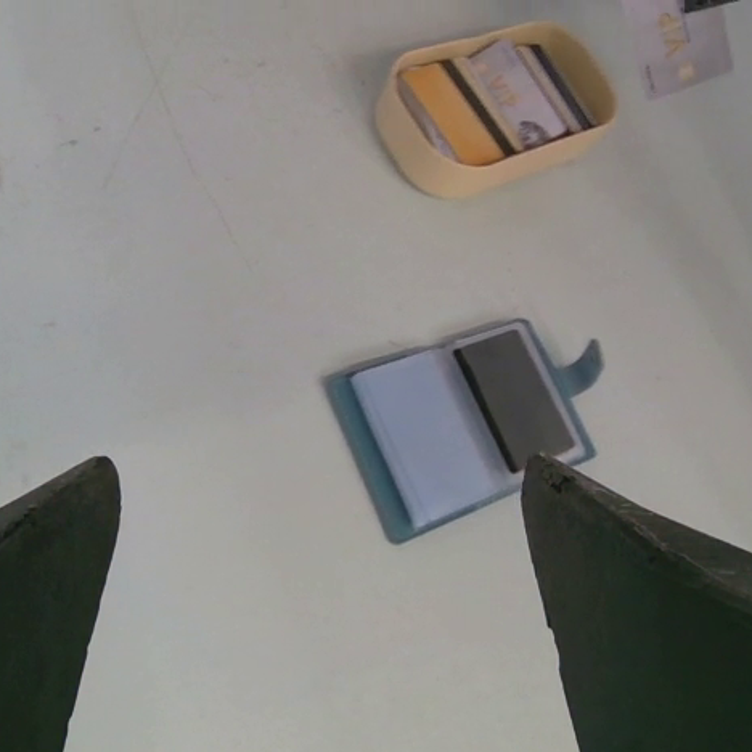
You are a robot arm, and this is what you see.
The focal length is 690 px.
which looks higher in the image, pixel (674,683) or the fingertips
The fingertips
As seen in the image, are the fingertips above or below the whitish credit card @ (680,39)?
Below
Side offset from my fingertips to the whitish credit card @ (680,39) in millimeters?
Right by 232 mm
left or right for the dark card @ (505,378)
Right
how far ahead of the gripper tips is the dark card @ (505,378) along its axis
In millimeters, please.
203 mm
